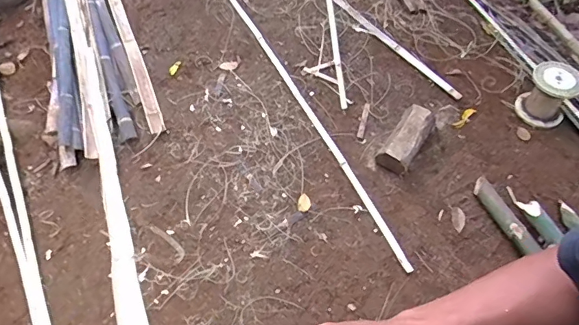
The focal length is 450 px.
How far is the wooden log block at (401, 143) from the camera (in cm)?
184.0
